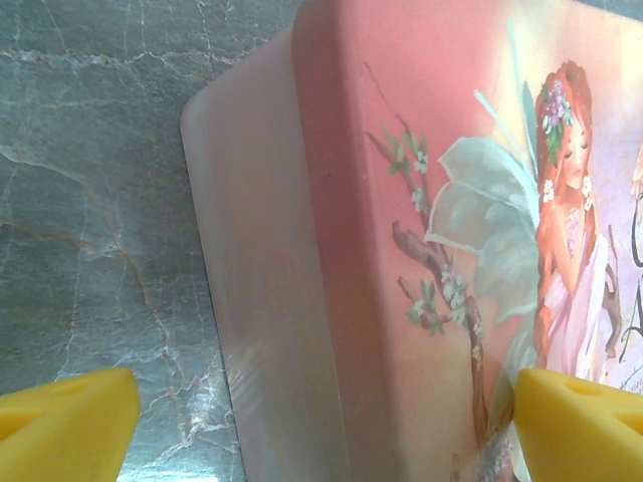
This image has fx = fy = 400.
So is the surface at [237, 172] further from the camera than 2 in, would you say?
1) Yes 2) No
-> 1
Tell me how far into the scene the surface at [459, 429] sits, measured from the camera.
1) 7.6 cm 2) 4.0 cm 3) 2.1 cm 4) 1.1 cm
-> 1
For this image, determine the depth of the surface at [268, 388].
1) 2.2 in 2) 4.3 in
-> 2
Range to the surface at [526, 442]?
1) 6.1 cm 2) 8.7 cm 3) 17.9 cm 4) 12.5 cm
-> 2
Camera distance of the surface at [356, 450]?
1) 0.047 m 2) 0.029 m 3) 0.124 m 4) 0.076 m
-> 4
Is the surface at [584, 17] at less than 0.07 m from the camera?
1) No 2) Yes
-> 1
